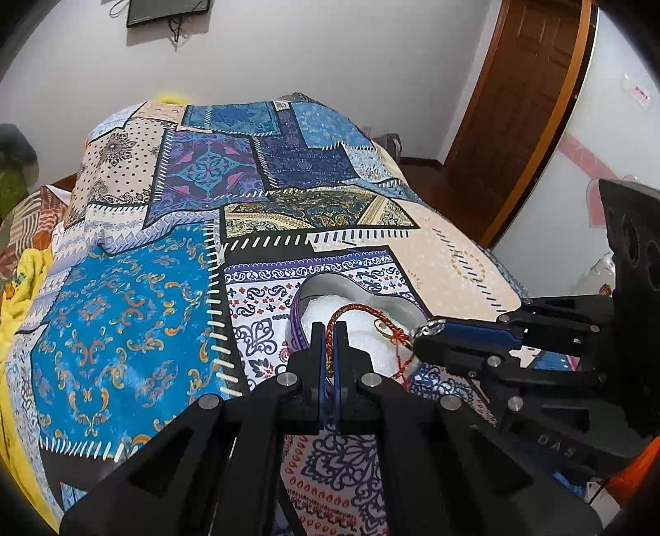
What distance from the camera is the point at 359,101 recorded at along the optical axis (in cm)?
134.3

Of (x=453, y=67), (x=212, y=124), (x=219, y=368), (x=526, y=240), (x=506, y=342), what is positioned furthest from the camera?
(x=453, y=67)

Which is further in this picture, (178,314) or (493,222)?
(493,222)

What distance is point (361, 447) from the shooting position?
0.129 meters

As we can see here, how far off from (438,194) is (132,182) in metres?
1.850

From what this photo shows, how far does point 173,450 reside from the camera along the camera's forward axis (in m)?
0.044

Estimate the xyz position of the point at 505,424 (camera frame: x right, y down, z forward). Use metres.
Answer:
(0.067, 0.061, 0.066)

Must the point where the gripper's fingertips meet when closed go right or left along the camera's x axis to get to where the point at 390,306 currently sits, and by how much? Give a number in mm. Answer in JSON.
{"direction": "right", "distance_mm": 46}

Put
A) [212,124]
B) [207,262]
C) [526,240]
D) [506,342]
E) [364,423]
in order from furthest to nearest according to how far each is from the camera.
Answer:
[526,240] > [212,124] > [207,262] > [506,342] > [364,423]

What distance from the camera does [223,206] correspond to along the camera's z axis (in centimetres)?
32.0

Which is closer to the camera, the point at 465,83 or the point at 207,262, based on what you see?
the point at 207,262

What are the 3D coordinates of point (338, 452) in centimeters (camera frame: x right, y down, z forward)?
(0.4, 11.3, 12.4)

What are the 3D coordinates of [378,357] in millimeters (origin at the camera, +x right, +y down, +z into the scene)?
(32, 62, 163)

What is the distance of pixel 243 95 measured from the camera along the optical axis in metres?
1.042

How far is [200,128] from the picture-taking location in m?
0.462

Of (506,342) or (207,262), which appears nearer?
(506,342)

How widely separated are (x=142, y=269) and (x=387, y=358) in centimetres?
23.9

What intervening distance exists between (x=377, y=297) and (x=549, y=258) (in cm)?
110.9

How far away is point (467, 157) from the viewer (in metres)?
1.675

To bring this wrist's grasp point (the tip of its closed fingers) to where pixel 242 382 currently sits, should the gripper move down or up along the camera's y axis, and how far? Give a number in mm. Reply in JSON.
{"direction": "down", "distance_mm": 43}

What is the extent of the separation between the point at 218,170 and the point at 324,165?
0.230 meters

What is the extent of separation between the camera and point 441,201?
5.451ft

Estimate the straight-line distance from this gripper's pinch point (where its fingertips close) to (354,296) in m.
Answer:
0.064

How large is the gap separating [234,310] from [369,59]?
1.590 m

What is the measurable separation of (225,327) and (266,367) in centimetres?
4.1

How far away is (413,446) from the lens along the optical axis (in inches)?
1.93

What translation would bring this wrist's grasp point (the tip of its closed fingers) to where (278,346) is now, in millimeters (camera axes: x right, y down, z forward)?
(-36, 22, 38)
